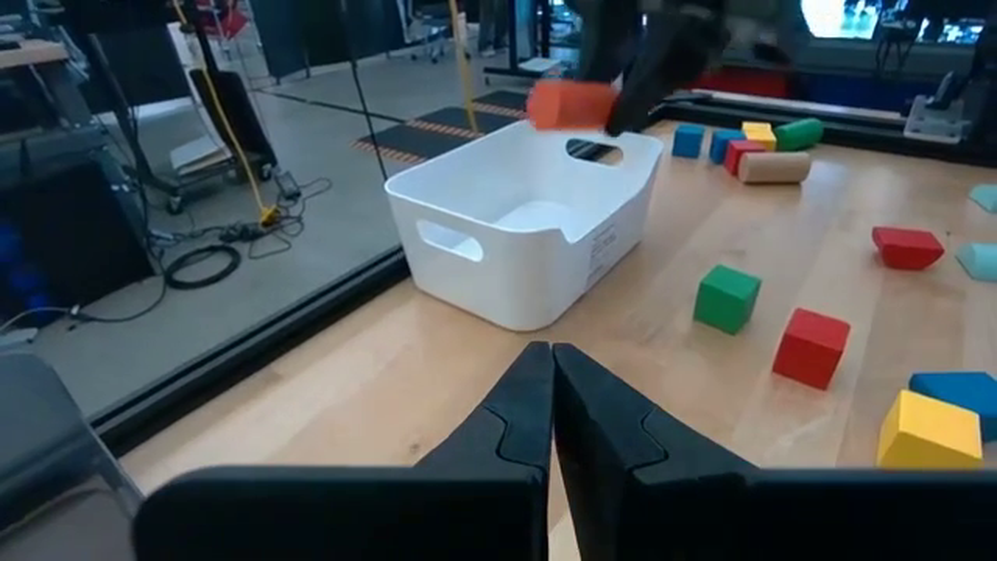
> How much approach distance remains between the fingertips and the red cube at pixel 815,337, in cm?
15.7 centimetres
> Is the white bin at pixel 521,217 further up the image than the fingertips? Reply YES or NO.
YES
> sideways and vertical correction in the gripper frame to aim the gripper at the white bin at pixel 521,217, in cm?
0.6 centimetres to the right / 4.6 centimetres down
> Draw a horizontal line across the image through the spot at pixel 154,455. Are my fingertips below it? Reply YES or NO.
NO
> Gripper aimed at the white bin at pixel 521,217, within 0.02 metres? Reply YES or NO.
NO
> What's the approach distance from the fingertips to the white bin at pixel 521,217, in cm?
36.7 centimetres
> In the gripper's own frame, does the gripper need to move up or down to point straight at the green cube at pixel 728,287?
Down
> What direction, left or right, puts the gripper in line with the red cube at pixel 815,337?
Right
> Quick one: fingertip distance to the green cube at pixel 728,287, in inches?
9.9 inches
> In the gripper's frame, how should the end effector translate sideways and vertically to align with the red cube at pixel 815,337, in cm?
16.4 centimetres to the right / 6.7 centimetres down
